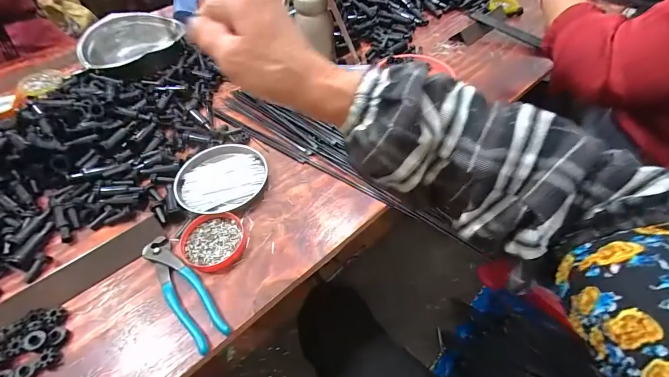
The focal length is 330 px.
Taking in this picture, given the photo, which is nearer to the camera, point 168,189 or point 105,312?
point 105,312

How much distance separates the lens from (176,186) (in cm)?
48.8

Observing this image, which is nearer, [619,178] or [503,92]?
[619,178]

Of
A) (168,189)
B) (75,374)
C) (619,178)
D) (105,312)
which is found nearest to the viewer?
(619,178)

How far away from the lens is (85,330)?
376 mm

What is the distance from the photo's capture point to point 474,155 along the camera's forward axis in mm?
214

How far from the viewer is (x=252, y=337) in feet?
3.64

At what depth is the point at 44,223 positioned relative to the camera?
0.46m

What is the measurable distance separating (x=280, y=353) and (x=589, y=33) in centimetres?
111.9

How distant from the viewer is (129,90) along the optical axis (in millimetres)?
624

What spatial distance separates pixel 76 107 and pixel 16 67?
17.06 inches

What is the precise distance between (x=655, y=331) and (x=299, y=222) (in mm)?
356

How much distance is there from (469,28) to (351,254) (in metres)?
0.87

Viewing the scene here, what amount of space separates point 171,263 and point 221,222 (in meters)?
0.08

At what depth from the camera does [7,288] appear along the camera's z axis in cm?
41.7

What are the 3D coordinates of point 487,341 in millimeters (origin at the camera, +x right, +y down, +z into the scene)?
(458, 456, 971)

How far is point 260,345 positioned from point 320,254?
0.85m

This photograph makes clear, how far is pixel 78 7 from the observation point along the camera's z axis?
69.41 inches

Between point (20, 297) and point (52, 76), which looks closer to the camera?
point (20, 297)

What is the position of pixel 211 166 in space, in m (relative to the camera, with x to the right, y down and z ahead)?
(-0.201, -0.036, 0.532)

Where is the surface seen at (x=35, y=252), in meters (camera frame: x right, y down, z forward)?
(-0.395, 0.084, 0.431)

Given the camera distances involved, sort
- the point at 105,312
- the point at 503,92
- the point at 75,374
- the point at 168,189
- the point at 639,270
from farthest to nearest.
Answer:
the point at 503,92 → the point at 168,189 → the point at 105,312 → the point at 75,374 → the point at 639,270

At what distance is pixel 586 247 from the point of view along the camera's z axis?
197 mm
